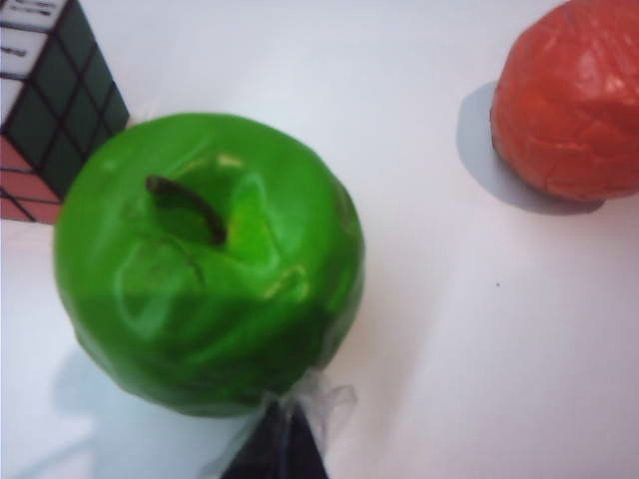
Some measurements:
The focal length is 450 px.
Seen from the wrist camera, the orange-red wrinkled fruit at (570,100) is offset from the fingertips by 8.6 centimetres right.
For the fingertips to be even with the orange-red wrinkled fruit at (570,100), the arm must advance 8.5 centimetres.
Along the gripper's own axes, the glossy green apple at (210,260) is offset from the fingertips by 1.6 centimetres left, 2.8 centimetres up and 1.8 centimetres forward.
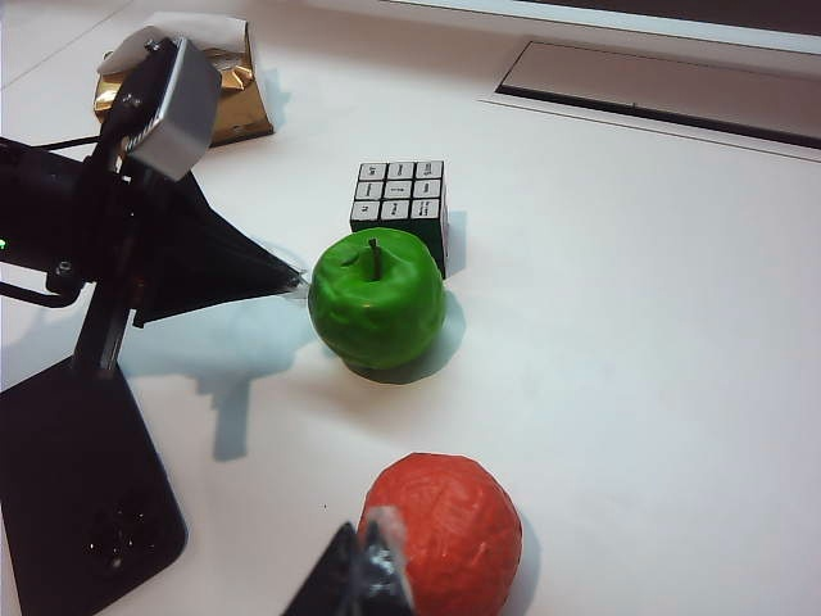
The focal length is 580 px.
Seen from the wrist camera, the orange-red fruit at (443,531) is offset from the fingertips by 1.7 centimetres right.
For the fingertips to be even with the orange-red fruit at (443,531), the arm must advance 8.7 centimetres.
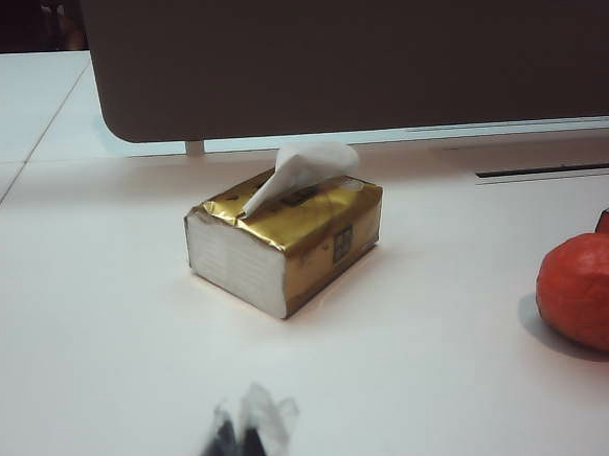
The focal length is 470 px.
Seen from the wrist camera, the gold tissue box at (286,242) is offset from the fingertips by 0.9 centimetres right.
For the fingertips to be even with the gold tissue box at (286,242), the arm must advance 21.5 centimetres.
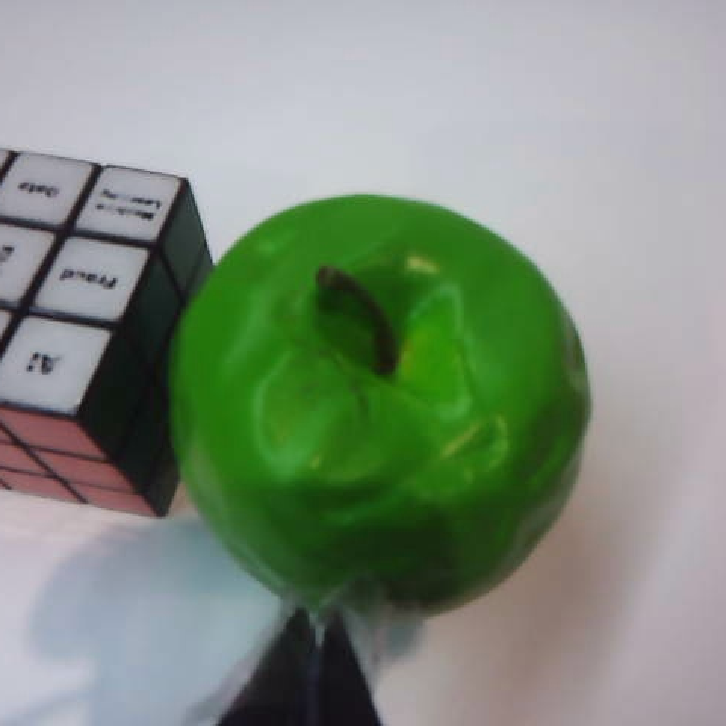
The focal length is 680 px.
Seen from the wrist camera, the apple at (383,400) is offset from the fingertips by 0.9 centimetres right.
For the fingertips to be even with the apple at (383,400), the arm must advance 2.5 centimetres.
